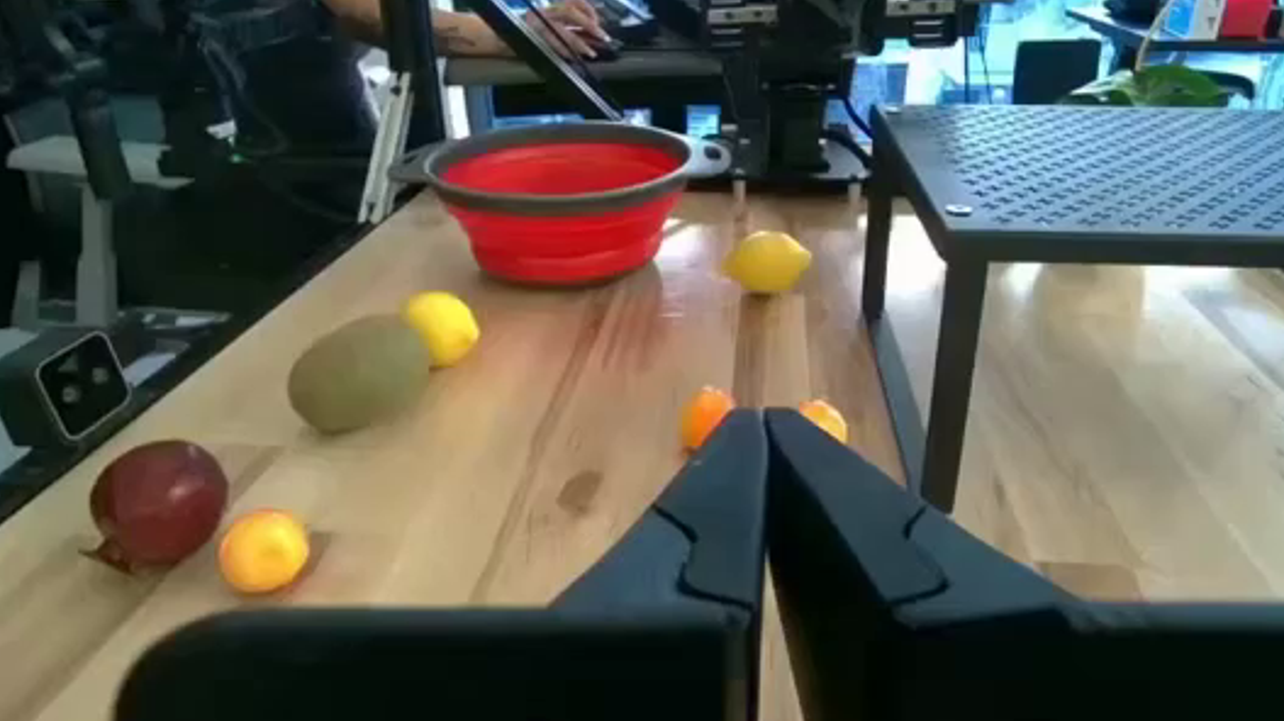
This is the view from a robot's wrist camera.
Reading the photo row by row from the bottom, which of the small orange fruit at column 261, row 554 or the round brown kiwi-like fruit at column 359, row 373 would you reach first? the small orange fruit
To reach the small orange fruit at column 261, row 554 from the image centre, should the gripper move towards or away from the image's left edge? towards
